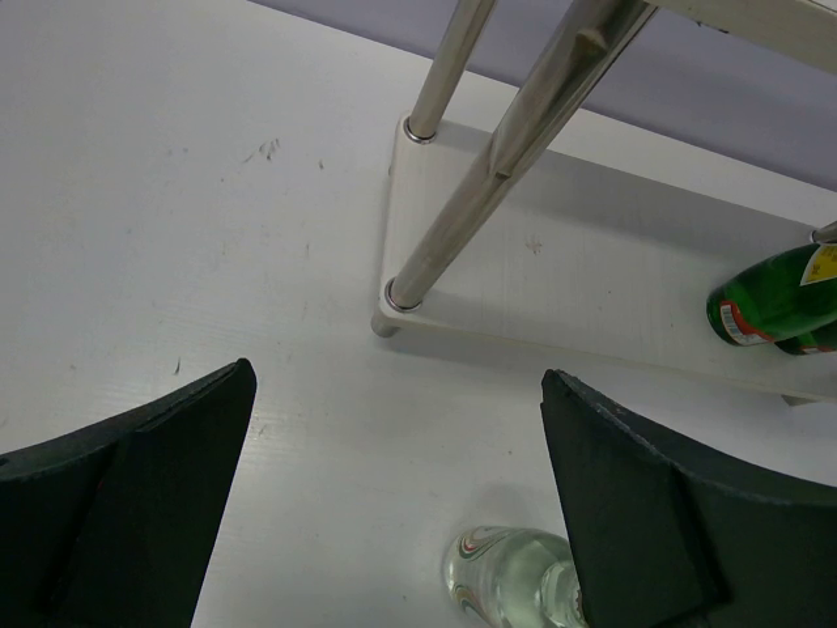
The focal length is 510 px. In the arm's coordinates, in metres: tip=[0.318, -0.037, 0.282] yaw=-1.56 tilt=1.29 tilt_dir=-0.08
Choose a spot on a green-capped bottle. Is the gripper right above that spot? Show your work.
Green-capped bottle: pixel (782, 297)
Where the gripper would land: (303, 471)
Gap right in the image ~ 0.350 m
Gap up in the image ~ 0.135 m
Image right, in the arm's axes = (cos(yaw), sin(yaw)) = (cos(-1.56), sin(-1.56)) = (0.011, -1.000)
Image up, in the arm's axes = (-sin(yaw), cos(yaw)) = (1.000, 0.011)
Move = gap right * image right + gap up * image up = 0.350 * (0.011, -1.000) + 0.135 * (1.000, 0.011) = (0.139, -0.349) m
Target = tip + move = (0.318, -0.037) + (0.139, -0.349) = (0.457, -0.386) m
Length of the move = sqrt(0.139**2 + (-0.349)**2) = 0.376 m
Lined up (within 0.02 m)? 0.376 >= 0.02, so no
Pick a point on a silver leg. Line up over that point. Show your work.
Silver leg: pixel (442, 88)
Where the gripper would land: (303, 471)
Gap right in the image ~ 0.066 m
Gap up in the image ~ 0.277 m
Image right, in the arm's axes = (cos(yaw), sin(yaw)) = (cos(-1.56), sin(-1.56)) = (0.011, -1.000)
Image up, in the arm's axes = (-sin(yaw), cos(yaw)) = (1.000, 0.011)
Move = gap right * image right + gap up * image up = 0.066 * (0.011, -1.000) + 0.277 * (1.000, 0.011) = (0.278, -0.063) m
Target = tip + move = (0.318, -0.037) + (0.278, -0.063) = (0.596, -0.100) m
Length of the move = sqrt(0.278**2 + (-0.063)**2) = 0.285 m
Already lined up (within 0.02 m)? 0.285 >= 0.02, so no
